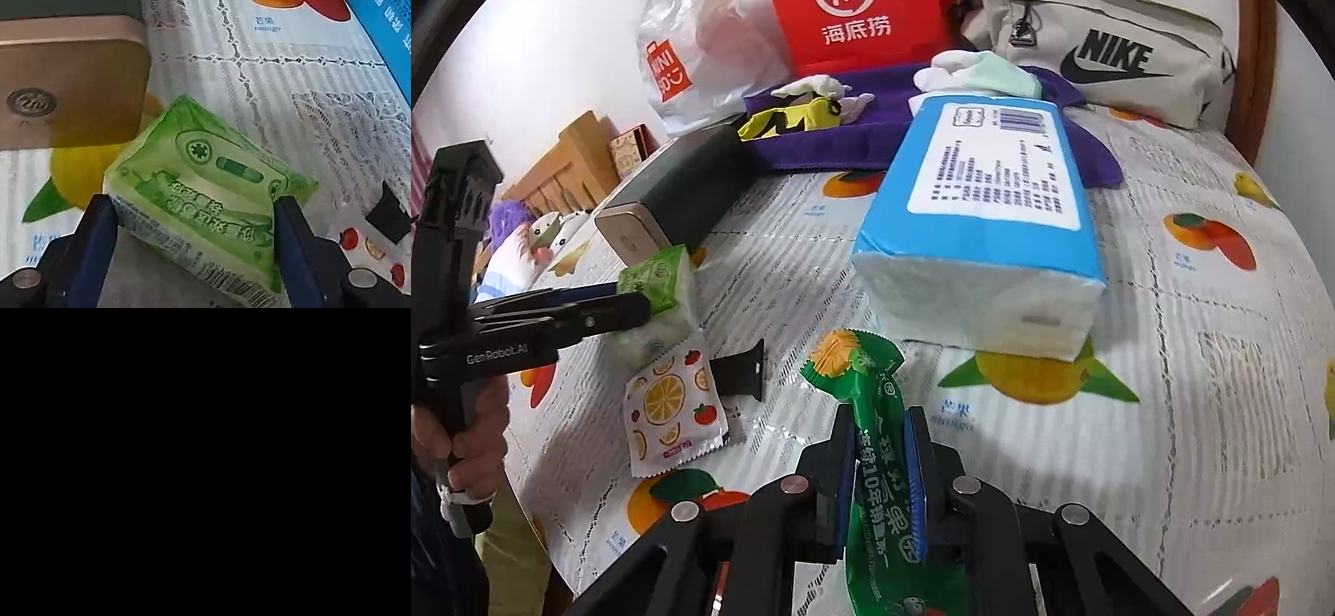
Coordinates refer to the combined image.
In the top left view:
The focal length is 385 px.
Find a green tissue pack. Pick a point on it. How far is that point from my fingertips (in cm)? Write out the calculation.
Where the fingertips would meet: at (192, 207), depth ≈ 13.1 cm
Green tissue pack: at (209, 201), depth ≈ 11.8 cm
Forward = object depth − fingertip depth = 11.8 − 13.1 = -1.3 cm
Right of the fingertips ≈ 0.5 cm
Down from the fingertips ≈ -0.5 cm
Distance = √(forward² + right² + down²) = √((-1.3)² + 0.5² + (-0.5)²) = 1.5 cm
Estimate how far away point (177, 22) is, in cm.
21.0
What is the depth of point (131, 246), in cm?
13.6
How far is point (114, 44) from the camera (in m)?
0.114
